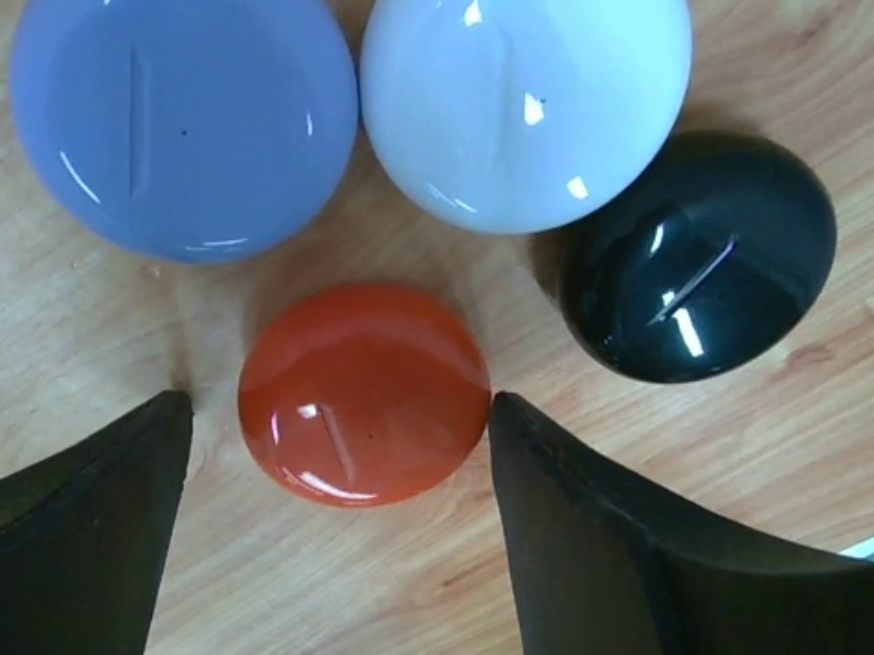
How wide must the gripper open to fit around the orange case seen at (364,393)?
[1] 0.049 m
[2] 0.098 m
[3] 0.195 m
1

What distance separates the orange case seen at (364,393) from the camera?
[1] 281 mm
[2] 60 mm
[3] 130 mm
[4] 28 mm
3

